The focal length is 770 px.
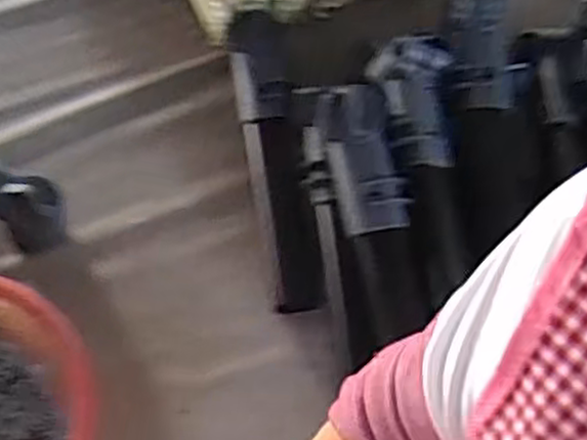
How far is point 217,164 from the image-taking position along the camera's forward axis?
2.919ft

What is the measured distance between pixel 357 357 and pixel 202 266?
0.194 metres

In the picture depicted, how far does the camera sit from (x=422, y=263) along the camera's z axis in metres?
0.765

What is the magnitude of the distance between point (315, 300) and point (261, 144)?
20.5 cm

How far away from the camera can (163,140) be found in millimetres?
914

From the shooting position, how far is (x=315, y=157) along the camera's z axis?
0.850 m

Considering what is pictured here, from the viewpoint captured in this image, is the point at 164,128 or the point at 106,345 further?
the point at 164,128

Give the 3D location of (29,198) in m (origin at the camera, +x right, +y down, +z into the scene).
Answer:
(-0.276, -0.023, 0.789)

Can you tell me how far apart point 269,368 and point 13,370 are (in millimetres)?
245

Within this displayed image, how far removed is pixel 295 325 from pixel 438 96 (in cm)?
28.7

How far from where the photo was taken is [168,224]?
33.53 inches

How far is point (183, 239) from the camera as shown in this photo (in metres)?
0.844

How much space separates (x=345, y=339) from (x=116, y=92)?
1.465ft

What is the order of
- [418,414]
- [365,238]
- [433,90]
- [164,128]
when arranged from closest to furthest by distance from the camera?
[418,414], [365,238], [433,90], [164,128]

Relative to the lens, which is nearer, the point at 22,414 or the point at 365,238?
the point at 22,414

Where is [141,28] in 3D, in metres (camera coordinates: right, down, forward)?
(-0.204, -0.257, 1.032)

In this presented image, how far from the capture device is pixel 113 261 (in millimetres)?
814

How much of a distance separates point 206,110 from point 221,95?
0.083 feet

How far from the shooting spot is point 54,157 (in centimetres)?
91.5

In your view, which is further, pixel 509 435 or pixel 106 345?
pixel 106 345

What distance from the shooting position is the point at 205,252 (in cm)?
83.8

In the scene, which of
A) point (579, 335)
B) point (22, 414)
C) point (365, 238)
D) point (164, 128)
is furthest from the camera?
point (164, 128)

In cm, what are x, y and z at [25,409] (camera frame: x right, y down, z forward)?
(-24.8, 17.5, 69.1)
